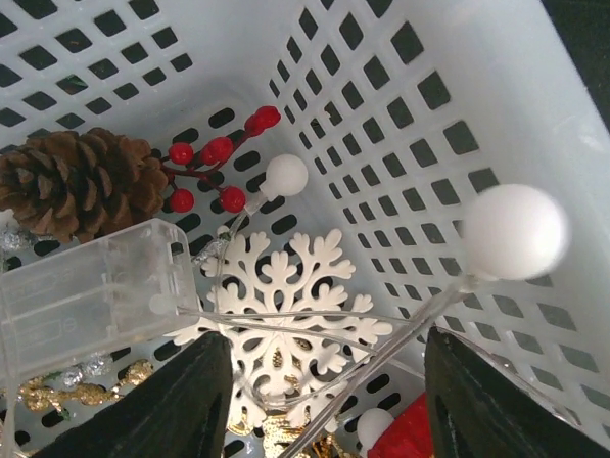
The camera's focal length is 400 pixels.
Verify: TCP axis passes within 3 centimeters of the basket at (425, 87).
No
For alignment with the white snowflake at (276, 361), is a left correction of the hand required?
Yes
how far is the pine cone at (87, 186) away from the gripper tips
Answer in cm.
Approximately 8.5 centimeters
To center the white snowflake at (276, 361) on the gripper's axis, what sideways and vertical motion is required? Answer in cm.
Left 2.2 centimeters / down 4.7 centimeters
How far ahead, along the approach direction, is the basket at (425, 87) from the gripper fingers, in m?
Approximately 0.008 meters
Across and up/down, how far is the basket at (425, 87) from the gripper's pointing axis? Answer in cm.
Right 1.8 centimeters / up 6.0 centimeters
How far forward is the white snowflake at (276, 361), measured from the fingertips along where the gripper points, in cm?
Approximately 4.4 centimeters
